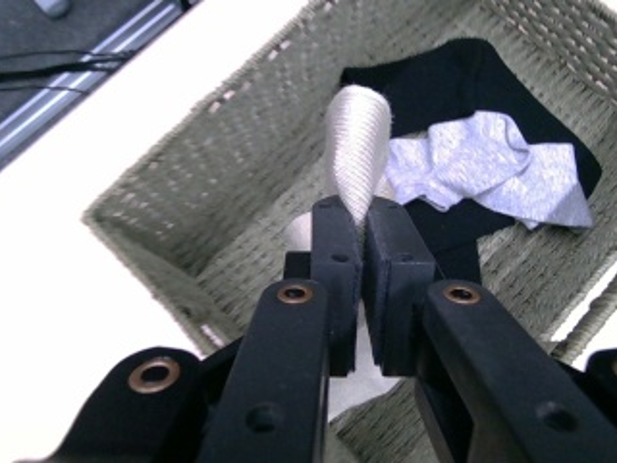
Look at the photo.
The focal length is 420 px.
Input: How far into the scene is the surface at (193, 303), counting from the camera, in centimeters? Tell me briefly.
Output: The surface at (193, 303) sits about 27.5 centimetres away.
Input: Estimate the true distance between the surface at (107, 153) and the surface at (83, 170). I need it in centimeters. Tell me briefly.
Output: ~2.6 centimetres
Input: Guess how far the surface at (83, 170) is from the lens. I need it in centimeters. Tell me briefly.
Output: I'd say 39.2 centimetres.
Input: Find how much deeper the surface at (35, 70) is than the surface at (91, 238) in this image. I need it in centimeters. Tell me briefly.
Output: Something like 81.9 centimetres.
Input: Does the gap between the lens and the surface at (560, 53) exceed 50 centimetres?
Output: Nope.
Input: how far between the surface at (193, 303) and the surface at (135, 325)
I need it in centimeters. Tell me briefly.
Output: About 11.3 centimetres, straight-line.
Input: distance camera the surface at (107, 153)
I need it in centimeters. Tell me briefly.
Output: It's about 39.4 centimetres away.
